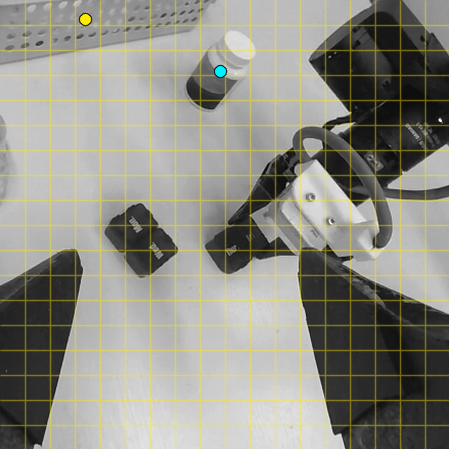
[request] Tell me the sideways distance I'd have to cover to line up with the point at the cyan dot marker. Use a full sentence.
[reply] For the fingers to line up with the point at the cyan dot marker, the hand should shift 3.3cm right.
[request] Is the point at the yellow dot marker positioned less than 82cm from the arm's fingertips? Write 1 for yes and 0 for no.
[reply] 1
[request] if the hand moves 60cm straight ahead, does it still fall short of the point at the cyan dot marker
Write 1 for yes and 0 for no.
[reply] 0
